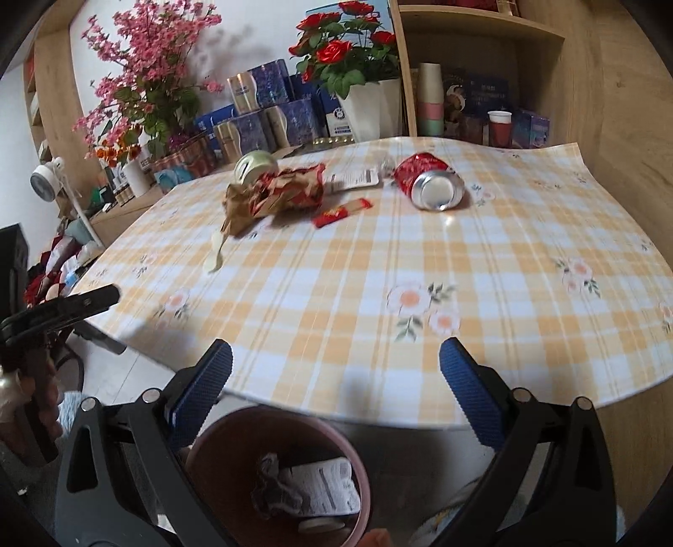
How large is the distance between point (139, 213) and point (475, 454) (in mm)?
1507

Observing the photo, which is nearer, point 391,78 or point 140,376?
point 391,78

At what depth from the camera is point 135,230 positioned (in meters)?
0.520

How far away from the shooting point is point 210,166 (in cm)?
86.3

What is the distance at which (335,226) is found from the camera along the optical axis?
0.326m

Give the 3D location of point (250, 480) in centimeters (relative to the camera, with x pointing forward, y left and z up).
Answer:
(34.8, 16.3, -39.7)

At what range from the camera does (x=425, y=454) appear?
1.545 feet

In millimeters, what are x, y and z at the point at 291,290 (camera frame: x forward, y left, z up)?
(255, 45, -21)

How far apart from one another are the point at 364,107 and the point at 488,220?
422 mm

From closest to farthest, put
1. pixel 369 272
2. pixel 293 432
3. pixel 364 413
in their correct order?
pixel 364 413 → pixel 369 272 → pixel 293 432

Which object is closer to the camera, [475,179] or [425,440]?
[475,179]

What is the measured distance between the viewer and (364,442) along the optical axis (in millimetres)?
526

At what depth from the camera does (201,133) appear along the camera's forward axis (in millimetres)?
888

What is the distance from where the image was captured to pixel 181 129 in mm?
909

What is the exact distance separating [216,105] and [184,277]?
102.1cm

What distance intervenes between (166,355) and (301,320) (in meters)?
0.151

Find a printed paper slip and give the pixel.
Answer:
[324, 488]

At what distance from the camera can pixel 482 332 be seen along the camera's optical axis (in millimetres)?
179
